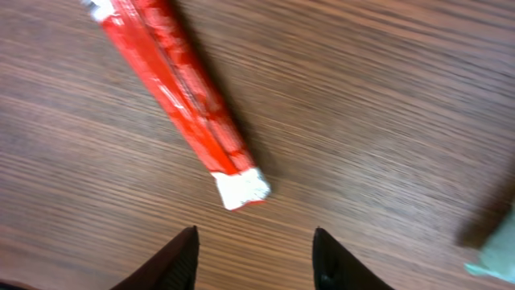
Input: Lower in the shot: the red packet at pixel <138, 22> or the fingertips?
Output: The fingertips
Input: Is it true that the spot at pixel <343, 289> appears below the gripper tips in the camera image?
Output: Yes
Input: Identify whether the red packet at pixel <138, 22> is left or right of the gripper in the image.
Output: Left
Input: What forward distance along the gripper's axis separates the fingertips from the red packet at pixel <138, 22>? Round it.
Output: Approx. 3 cm
